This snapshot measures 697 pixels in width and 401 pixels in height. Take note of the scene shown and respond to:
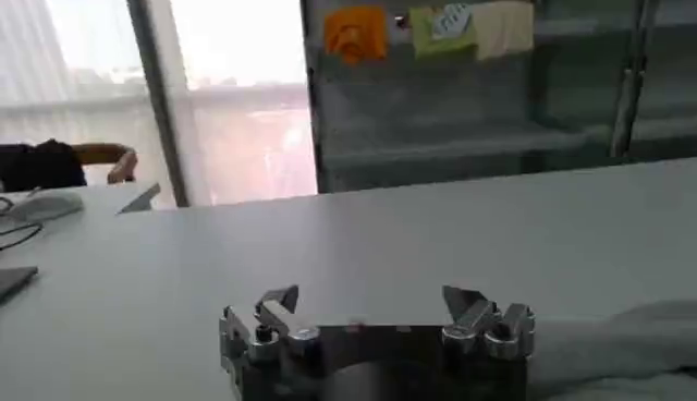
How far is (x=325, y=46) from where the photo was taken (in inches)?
41.56

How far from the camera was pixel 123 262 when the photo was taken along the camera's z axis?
0.441 metres

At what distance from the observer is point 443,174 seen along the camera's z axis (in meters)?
1.597

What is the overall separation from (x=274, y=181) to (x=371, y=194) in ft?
4.083

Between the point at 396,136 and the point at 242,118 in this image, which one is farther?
the point at 242,118

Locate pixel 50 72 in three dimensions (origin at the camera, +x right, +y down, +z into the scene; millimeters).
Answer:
(-1318, -584, 1572)

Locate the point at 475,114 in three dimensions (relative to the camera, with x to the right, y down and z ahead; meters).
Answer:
(0.541, -0.388, 1.543)

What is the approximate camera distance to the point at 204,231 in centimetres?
51.0

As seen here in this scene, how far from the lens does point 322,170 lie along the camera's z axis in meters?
1.073

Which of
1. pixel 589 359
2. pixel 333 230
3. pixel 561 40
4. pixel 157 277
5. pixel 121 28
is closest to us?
pixel 589 359

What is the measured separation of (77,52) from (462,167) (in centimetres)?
175.4

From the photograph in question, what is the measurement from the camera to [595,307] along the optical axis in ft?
0.995

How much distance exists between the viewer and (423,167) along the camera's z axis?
1567mm

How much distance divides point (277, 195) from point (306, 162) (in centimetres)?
22.8

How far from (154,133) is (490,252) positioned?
1724 millimetres

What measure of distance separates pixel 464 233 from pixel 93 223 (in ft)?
1.851

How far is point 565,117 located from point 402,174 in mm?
659

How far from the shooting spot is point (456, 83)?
1488 mm

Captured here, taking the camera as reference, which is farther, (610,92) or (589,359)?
(610,92)

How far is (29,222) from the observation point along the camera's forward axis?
0.587 metres

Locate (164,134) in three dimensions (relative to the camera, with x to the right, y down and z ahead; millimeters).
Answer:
(-860, -328, 1664)

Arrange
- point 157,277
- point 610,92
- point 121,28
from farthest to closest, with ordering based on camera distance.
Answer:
point 121,28, point 610,92, point 157,277

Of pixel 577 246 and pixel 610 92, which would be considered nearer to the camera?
pixel 577 246
